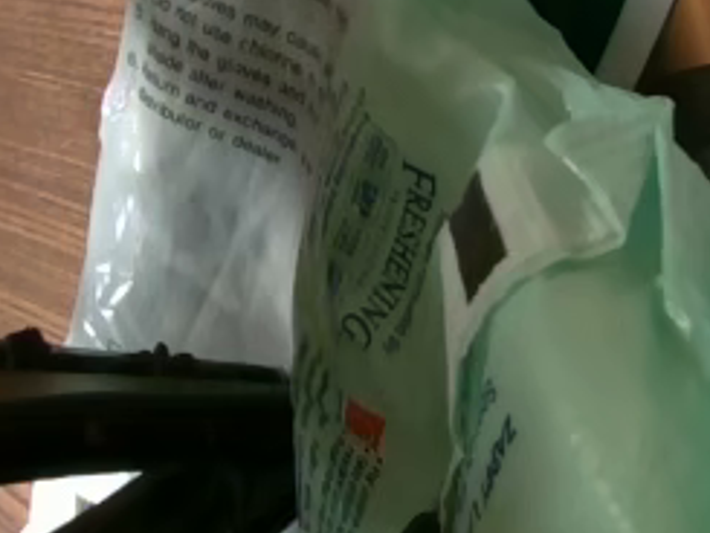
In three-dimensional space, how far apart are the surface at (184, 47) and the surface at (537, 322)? 8.7 cm.
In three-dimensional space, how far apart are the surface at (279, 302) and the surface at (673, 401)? 8.4 cm.
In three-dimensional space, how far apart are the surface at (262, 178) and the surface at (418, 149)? 4.9 cm.
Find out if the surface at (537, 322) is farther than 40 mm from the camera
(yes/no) Yes.
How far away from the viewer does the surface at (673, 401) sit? 6.4 cm.
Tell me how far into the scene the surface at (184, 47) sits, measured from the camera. 14.0 cm.
